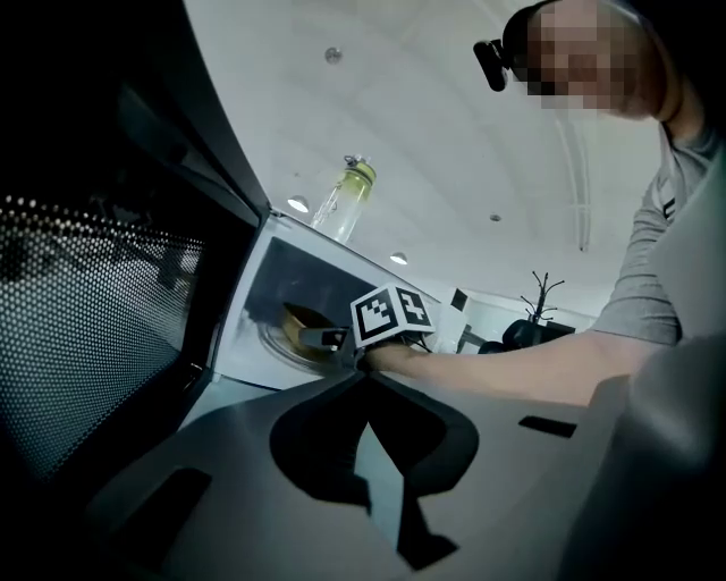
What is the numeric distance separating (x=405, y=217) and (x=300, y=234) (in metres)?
4.519

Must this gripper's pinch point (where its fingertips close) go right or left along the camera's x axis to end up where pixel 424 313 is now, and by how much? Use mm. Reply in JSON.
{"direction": "right", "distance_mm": 72}

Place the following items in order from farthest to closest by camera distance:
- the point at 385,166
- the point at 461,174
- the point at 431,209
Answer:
1. the point at 431,209
2. the point at 385,166
3. the point at 461,174

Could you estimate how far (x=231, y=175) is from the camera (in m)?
0.074

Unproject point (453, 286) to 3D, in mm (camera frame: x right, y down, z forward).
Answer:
(2856, -59, 5137)

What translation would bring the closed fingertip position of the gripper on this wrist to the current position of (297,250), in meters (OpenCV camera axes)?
(-0.093, -0.102, 0.099)

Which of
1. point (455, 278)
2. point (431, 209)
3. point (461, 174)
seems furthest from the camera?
point (455, 278)

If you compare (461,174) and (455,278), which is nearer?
(461,174)

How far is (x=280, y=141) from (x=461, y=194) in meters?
3.950

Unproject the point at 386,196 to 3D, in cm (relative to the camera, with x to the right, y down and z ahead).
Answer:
(52.7, -217.6, 377.4)

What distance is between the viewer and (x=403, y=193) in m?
3.487

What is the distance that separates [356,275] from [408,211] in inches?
169.73

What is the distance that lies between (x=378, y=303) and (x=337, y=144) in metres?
3.848

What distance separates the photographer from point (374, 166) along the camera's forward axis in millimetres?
3045

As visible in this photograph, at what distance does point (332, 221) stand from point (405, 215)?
173.29 inches

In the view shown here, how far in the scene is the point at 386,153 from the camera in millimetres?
2685

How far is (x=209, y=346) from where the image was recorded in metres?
0.150

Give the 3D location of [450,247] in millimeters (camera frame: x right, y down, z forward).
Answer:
(2492, -1163, 4551)

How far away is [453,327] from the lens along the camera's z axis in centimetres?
33.0

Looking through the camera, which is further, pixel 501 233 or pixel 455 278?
pixel 455 278

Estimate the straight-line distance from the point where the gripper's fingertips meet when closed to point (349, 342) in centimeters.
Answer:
10.7

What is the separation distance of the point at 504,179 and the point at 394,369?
3.551 meters

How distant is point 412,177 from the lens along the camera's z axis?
300.1 cm

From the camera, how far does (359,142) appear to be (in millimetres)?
2600

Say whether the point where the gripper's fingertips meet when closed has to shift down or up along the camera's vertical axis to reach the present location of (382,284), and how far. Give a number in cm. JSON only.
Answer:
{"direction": "up", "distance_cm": 6.0}

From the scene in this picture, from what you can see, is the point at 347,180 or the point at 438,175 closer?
the point at 347,180

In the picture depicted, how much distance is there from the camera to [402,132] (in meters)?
2.160
